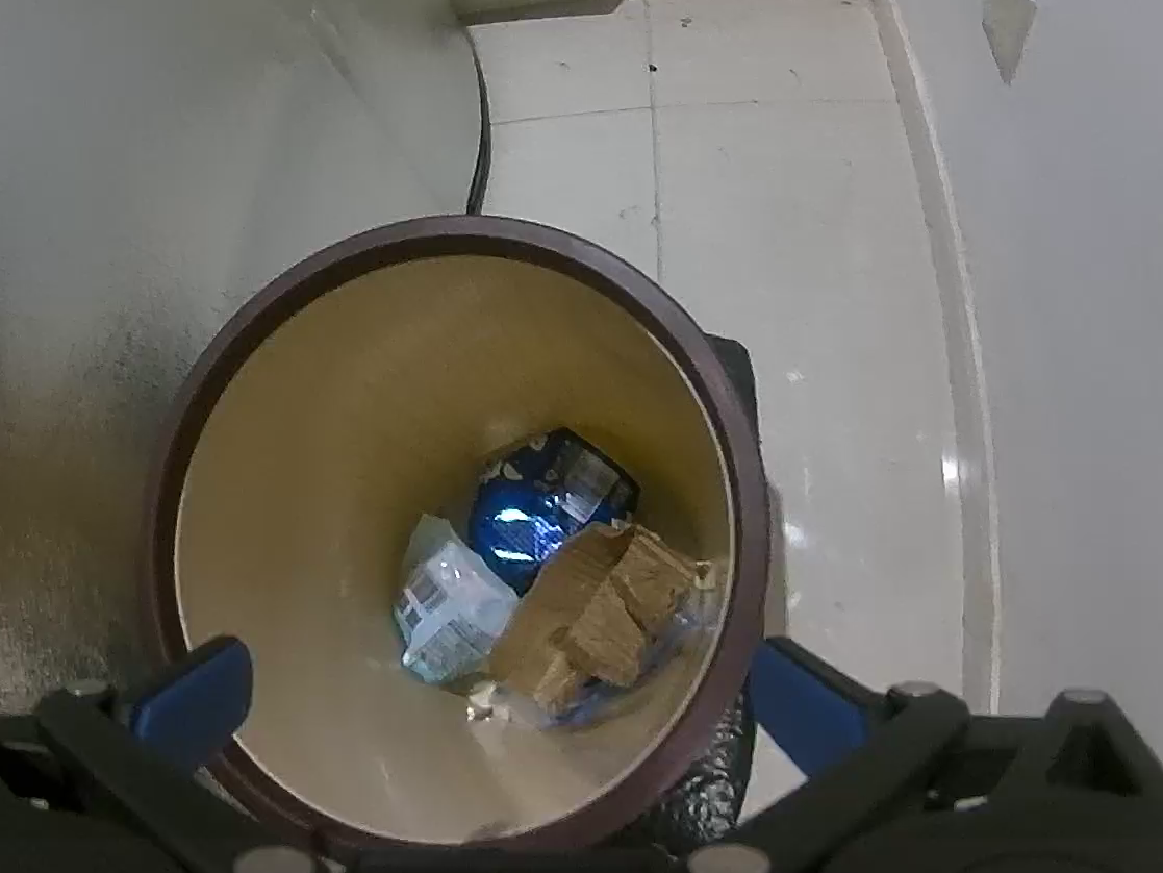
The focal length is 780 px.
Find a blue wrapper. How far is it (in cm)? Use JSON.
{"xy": [545, 501], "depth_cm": 46.6}
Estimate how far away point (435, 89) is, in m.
0.765
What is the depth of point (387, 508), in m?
0.451
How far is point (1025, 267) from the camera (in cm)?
50.3
